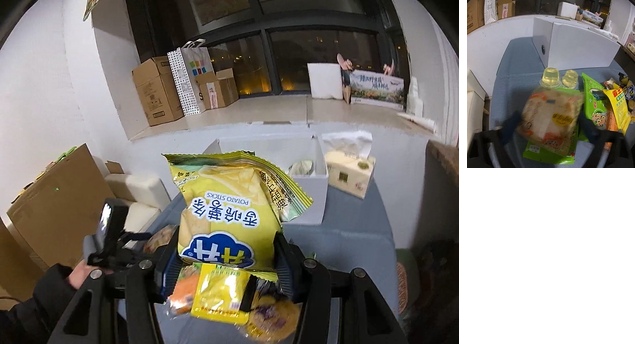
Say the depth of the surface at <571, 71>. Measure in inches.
6.5 inches
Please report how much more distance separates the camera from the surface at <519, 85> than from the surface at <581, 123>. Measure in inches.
2.9 inches
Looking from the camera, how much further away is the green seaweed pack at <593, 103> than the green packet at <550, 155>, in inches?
2.4 inches
